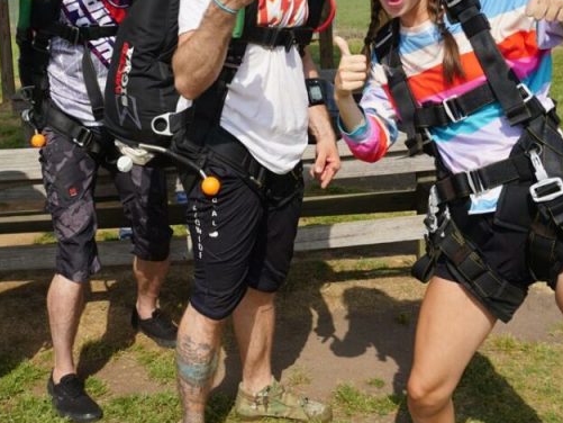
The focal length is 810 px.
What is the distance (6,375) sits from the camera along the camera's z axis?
4291mm

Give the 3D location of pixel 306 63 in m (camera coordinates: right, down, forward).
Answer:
(0.10, -0.61, 3.31)

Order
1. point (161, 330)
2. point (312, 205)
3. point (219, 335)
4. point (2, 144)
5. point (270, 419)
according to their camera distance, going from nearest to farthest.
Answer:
point (219, 335) → point (270, 419) → point (161, 330) → point (312, 205) → point (2, 144)

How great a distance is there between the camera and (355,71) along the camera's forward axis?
8.25 ft

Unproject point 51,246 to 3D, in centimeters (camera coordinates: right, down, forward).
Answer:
(-143, 22, 502)

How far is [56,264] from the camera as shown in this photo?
12.5 feet

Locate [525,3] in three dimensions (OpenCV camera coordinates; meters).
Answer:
(0.76, -0.65, 2.49)

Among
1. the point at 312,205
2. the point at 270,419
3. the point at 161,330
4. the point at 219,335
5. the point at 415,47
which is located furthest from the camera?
the point at 312,205

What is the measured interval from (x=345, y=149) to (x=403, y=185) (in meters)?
2.42

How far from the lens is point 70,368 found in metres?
3.90

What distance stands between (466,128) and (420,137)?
18cm

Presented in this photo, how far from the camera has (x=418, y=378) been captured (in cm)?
279

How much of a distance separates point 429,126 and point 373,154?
0.72ft

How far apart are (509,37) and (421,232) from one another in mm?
2870

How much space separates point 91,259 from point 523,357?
2.30 metres

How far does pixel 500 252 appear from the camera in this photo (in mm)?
2648

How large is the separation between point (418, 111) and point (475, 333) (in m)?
0.76

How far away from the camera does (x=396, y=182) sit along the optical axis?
7.70m

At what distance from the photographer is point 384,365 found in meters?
4.38

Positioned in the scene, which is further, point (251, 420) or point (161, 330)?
point (161, 330)

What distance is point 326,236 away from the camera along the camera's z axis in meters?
5.15

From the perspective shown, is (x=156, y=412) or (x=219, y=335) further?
(x=156, y=412)

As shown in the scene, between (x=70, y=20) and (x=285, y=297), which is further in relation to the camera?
(x=285, y=297)
